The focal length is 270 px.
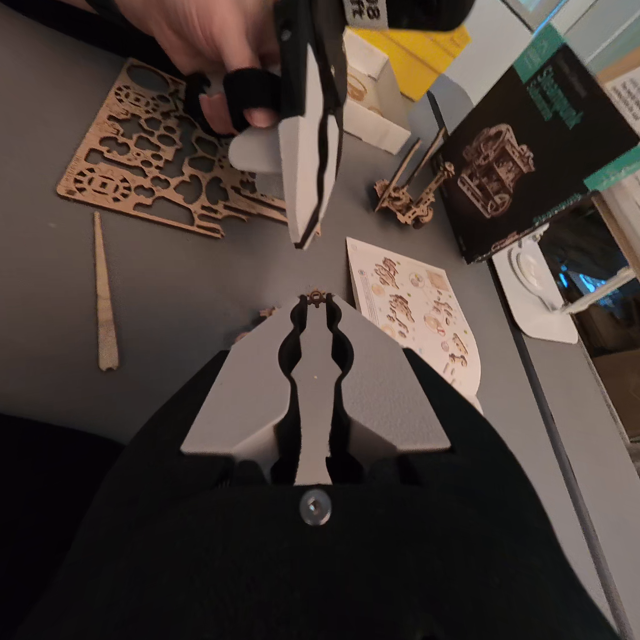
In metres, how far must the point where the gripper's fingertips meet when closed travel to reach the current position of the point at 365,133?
0.31

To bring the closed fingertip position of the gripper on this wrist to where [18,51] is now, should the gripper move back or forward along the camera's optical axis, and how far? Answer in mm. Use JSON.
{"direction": "forward", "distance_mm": 40}

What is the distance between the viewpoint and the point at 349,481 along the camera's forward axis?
0.18 metres

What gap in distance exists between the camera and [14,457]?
0.11 m

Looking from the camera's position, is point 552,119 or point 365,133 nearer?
point 552,119

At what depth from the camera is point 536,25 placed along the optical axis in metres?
2.25

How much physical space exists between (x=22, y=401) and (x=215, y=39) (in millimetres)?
224

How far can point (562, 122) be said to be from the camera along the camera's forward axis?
0.27 metres

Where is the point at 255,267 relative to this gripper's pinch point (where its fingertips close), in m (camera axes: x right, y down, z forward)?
(-0.050, -0.028, 0.061)

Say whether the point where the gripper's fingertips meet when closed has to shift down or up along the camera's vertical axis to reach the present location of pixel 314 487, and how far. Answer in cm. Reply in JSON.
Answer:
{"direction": "down", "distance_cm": 4.6}

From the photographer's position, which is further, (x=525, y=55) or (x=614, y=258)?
(x=614, y=258)

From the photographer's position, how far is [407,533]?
4.7 cm

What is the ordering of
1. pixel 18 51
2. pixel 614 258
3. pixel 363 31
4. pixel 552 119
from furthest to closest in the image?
pixel 614 258, pixel 363 31, pixel 552 119, pixel 18 51

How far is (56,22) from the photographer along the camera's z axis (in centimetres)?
21.1

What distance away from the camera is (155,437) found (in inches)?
2.63

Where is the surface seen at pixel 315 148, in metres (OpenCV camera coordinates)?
(-0.002, -0.102, 0.159)

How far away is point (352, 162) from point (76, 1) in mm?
258

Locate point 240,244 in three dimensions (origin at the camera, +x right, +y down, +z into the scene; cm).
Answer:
(-6.4, -6.0, 21.6)

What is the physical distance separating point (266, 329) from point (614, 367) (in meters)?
2.87

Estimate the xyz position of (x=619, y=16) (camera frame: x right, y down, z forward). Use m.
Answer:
(2.234, -2.268, 2.005)

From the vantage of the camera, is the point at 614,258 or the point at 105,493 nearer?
the point at 105,493

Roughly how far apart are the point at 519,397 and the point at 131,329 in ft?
1.23

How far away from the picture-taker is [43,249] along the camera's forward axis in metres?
0.15

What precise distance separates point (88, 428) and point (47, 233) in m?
0.12

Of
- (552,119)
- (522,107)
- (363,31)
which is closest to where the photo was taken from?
(552,119)

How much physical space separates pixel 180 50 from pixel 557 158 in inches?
13.64

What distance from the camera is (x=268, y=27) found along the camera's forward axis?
165mm
